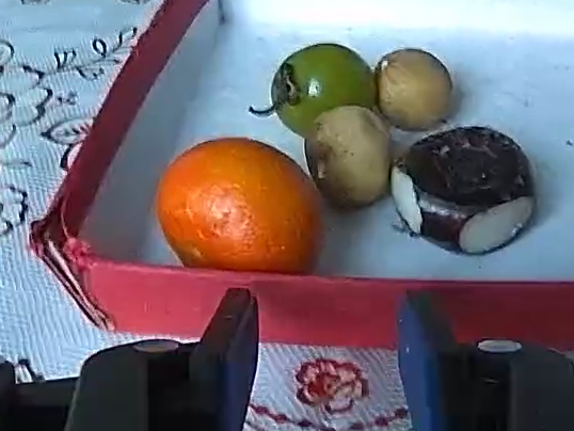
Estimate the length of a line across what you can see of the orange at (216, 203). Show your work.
True span ≈ 4.3 cm
Opposite edges: (155, 202), (318, 206)
Apparent span = √((318 − 155)² + (206 − 202)²) = 163 px
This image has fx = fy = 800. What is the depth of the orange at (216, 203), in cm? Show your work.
Depth = focal length × true span / apparent span = 800 × 4.3 / 163 = 21.1 cm
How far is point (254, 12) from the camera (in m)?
0.350
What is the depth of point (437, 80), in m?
0.275
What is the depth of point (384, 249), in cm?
23.2
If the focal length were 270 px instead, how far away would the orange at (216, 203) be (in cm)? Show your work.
Depth = focal length × true span / apparent span = 270 × 4.3 / 163 = 7.1 cm
